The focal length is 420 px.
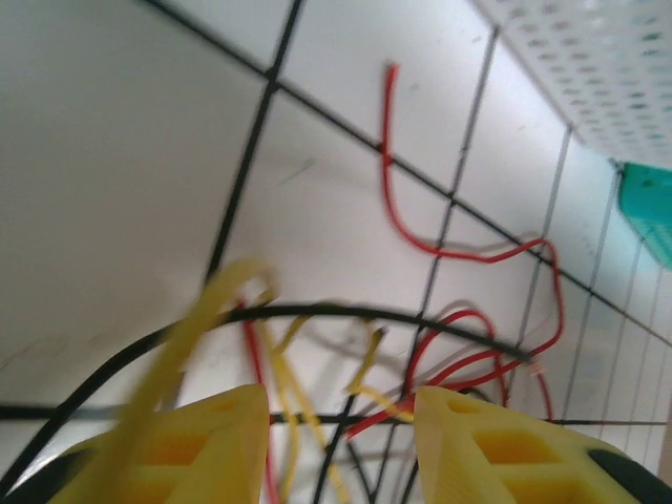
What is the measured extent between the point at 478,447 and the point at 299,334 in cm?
8.1

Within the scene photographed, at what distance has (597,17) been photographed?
148 millimetres

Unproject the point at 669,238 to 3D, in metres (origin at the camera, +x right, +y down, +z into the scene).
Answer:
(0.277, -0.013, 0.340)

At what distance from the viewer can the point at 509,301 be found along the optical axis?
0.23m

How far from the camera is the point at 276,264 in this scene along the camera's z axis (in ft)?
0.43

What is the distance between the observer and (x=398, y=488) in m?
0.18

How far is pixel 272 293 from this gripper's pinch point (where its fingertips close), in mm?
46

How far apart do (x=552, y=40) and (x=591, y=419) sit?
12.38 inches

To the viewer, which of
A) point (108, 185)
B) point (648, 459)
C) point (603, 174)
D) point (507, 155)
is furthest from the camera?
point (648, 459)

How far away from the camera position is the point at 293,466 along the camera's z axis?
0.463 feet

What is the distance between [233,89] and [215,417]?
0.280ft

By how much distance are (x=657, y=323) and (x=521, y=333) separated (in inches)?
13.24

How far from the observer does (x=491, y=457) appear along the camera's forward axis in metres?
0.07

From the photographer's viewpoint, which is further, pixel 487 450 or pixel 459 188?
pixel 459 188

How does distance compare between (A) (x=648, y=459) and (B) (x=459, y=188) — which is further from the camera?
(A) (x=648, y=459)

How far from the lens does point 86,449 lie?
65mm

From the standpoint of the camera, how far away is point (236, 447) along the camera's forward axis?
2.67 inches

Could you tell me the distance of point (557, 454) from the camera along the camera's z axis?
0.06 metres

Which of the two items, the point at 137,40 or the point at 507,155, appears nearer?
the point at 137,40

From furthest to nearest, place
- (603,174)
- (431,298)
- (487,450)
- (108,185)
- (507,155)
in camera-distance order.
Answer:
1. (603,174)
2. (507,155)
3. (431,298)
4. (108,185)
5. (487,450)

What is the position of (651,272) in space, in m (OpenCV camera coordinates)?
(0.326, 0.019, 0.422)

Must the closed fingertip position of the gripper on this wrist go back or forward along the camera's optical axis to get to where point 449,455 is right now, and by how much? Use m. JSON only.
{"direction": "back", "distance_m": 0.026}

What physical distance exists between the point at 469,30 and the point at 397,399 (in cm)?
16.3

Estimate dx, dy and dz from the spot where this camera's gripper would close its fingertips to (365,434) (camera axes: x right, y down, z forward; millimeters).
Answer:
(11, 38, 72)

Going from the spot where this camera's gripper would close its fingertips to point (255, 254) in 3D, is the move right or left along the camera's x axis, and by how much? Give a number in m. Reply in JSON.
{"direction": "left", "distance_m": 0.025}

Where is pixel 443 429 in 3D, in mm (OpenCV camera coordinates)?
(19, 30, 72)
